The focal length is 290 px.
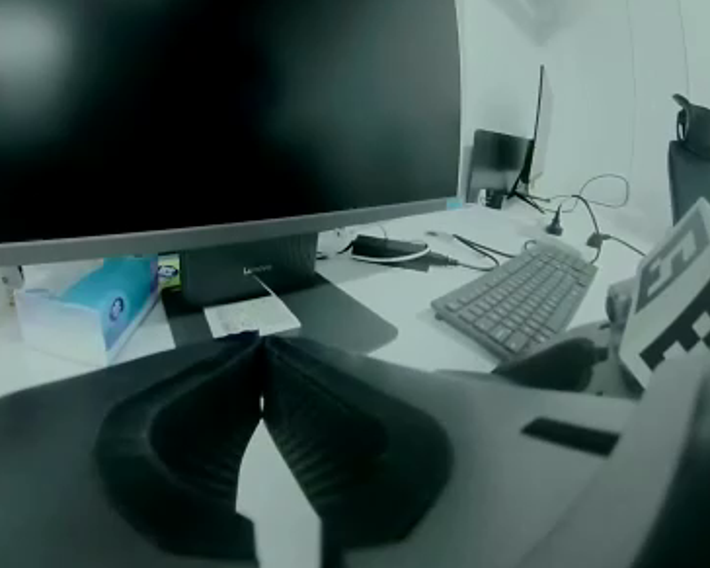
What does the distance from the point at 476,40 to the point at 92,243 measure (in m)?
1.233

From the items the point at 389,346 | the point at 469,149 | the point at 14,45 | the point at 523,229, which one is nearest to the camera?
the point at 14,45

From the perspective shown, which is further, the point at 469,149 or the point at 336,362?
the point at 469,149

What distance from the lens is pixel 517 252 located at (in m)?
0.624

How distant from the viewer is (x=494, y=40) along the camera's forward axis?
0.926 m

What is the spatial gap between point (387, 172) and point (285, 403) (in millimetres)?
256

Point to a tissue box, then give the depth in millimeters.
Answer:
[94, 301], 178 millimeters

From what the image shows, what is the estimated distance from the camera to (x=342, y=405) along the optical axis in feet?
0.258

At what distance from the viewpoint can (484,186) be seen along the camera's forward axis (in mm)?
1003

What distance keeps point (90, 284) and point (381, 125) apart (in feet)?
1.037

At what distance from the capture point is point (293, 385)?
96mm

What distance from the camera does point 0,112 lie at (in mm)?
67

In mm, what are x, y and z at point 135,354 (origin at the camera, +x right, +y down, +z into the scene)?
(-189, 76, 223)

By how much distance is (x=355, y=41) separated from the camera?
21.4 centimetres

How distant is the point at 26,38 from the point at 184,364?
206 mm

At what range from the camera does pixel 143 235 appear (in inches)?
6.34

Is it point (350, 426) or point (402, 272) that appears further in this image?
point (402, 272)

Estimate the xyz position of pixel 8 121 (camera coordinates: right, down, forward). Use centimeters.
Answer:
(-19.3, -8.0, 7.3)
